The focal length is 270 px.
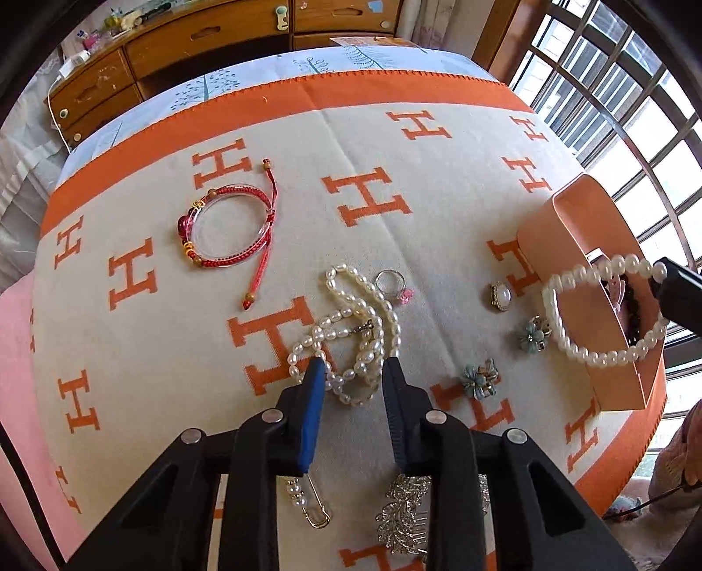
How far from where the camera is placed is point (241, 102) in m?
0.20

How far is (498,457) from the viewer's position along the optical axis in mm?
63

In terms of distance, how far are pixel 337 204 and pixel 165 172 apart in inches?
5.94

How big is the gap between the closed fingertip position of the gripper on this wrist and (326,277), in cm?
5.2

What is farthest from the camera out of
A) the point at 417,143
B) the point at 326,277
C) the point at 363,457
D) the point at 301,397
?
the point at 417,143

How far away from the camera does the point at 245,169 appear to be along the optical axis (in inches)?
6.70

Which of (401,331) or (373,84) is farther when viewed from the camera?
(373,84)

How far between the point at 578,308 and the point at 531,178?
0.447ft

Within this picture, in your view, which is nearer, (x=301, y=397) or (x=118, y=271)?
(x=301, y=397)

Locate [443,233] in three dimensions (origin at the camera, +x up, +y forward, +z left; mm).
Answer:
(42, 166, -62)

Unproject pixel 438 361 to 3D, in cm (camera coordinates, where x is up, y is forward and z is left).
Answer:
(-3.5, 14.2, -5.0)

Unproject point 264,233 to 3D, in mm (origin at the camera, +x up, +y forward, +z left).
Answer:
(38, 149, 50)

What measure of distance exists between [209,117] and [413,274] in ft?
0.77

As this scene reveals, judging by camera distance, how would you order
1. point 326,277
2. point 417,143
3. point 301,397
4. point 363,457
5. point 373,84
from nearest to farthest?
point 301,397, point 363,457, point 326,277, point 417,143, point 373,84

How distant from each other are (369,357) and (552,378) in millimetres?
133

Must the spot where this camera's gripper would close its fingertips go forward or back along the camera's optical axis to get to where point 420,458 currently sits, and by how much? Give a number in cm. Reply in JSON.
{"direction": "back", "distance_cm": 6.5}

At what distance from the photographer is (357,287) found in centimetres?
15.0

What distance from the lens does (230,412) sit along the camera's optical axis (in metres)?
0.12

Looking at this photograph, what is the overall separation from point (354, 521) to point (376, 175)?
219 millimetres

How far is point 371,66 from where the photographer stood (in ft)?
0.79

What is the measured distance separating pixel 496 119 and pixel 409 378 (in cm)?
29.6

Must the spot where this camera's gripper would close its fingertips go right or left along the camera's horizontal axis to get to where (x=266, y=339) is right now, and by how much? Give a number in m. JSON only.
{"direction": "left", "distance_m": 0.044}

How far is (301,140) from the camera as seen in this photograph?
18.2cm

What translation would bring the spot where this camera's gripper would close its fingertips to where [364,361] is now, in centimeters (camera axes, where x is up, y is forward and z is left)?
(0.2, 0.7, -0.8)

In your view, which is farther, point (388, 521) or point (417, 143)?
point (417, 143)

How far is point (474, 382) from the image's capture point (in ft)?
0.43

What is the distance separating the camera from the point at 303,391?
9.4 centimetres
